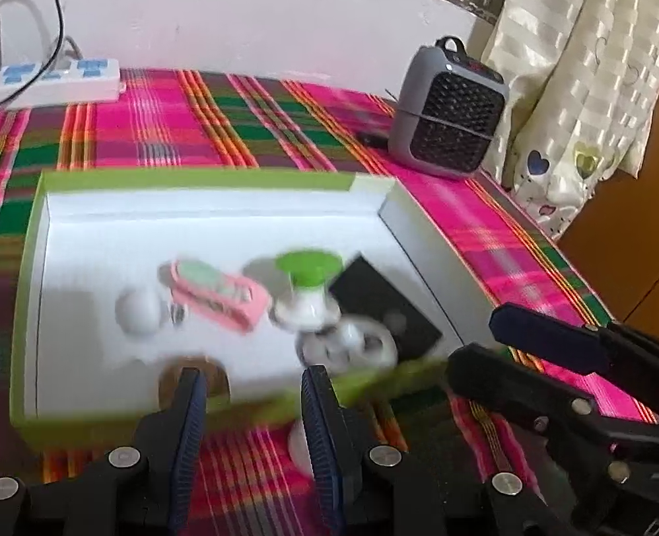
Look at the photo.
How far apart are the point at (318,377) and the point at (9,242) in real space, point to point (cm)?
roughly 19.6 cm
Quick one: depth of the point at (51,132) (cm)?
Somewhere near 26.8 cm.
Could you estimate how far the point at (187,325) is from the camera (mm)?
Roughly 187 mm from the viewpoint.
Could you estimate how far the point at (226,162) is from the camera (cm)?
31.0 cm.
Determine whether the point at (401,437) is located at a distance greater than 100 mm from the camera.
yes
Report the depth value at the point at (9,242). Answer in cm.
I'd say 17.9 cm.
